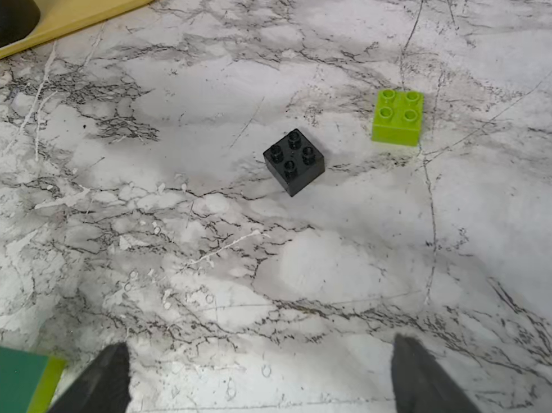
Does the lime brick @ (400, 105) have a width larger than 4.2 centimetres?
Answer:
no
Does the black lego brick @ (295, 159) have a width larger than 2 centimetres?
Answer:
yes
Estimate the distance between the camera and the black lego brick @ (295, 159). In centimeters, please.
Answer:
26.8 centimetres
Please determine how far apart the lime brick @ (400, 105) and the black lego brick @ (295, 159) are. In centimeters, please.
Answer:
8.5 centimetres
